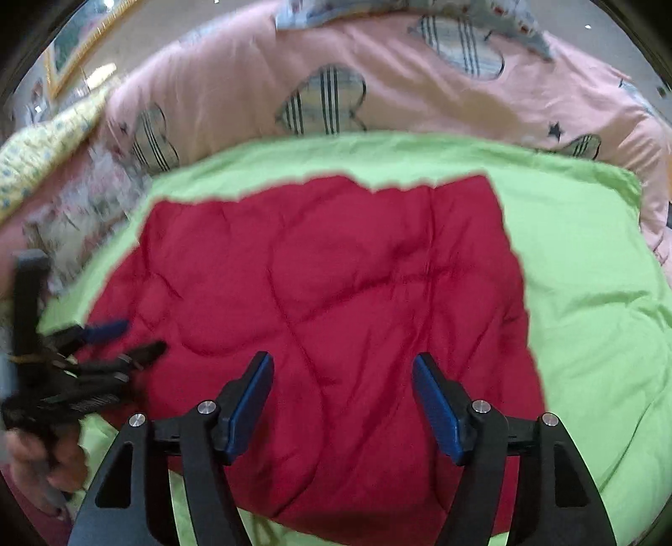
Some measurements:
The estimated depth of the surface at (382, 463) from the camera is 10 centimetres.
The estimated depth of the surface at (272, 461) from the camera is 11 centimetres.
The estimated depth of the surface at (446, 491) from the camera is 9 centimetres.
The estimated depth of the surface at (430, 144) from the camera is 42 centimetres.
